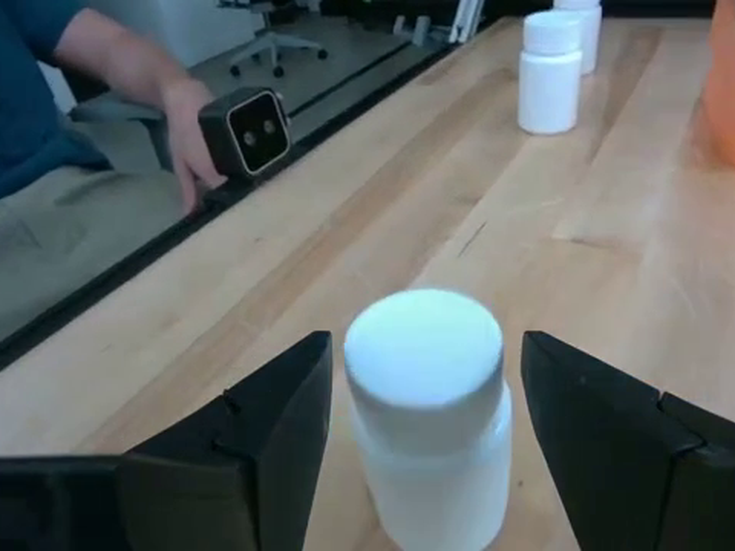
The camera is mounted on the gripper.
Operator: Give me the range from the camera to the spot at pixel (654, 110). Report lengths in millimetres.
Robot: 339 mm
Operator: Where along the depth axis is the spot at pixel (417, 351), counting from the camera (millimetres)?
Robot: 105 mm
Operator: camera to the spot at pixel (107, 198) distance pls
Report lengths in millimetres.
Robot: 615 mm
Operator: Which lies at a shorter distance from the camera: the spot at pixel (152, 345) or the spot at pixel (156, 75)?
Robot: The spot at pixel (152, 345)
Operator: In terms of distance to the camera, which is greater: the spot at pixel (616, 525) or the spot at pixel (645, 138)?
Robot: The spot at pixel (645, 138)
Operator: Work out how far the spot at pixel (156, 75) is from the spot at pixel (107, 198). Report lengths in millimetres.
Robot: 197 mm
